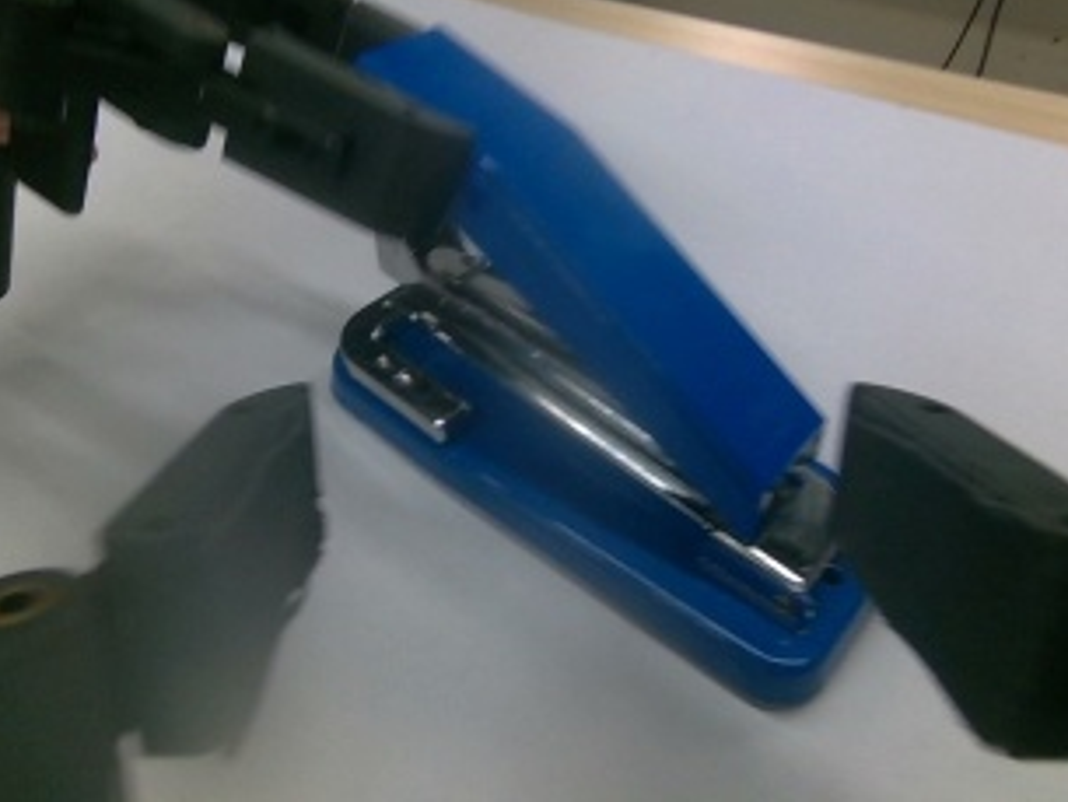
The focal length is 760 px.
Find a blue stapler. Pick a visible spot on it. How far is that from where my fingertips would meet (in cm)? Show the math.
Where the fingertips would meet: pixel (566, 425), depth ≈ 11.2 cm
Blue stapler: pixel (551, 369), depth ≈ 16.1 cm
Ahead = object depth - fingertip depth = 16.1 - 11.2 = 4.9 cm
Right of the fingertips ≈ 0.1 cm
Down from the fingertips ≈ -0.9 cm
Total distance = sqrt(ahead^2 + right^2 + down^2) = sqrt(4.9^2 + 0.1^2 + (-0.9)^2) = 5.0 cm
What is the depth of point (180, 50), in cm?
11.7
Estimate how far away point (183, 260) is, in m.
0.245
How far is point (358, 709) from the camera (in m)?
0.136
